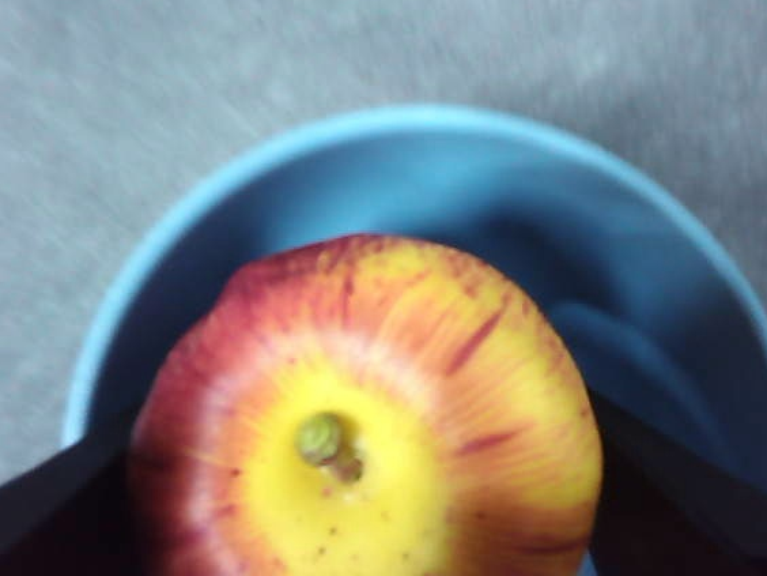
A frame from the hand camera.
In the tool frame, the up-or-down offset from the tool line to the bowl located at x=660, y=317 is 0.017 meters up.
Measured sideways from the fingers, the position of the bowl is 0.054 meters right.
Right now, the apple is 0.048 meters from the gripper tips.
